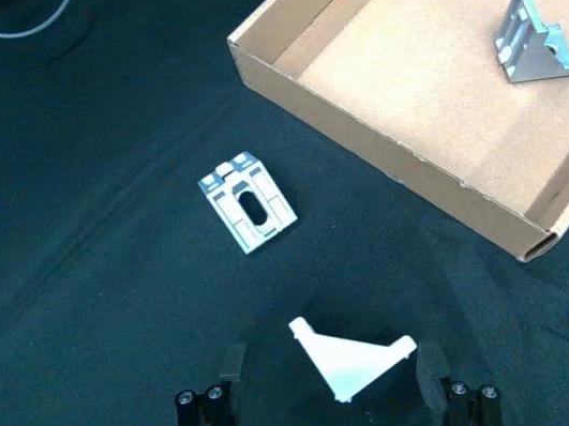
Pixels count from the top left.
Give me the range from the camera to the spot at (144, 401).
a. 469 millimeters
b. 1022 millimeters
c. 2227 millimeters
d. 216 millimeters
d
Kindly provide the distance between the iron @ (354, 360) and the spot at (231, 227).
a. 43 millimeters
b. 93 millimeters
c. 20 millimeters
b
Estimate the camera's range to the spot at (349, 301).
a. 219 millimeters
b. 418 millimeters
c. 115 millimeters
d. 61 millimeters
a
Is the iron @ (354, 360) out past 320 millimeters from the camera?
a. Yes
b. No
b
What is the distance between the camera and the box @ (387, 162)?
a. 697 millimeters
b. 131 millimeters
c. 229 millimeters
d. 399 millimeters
c
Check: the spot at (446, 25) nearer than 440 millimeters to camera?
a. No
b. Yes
b
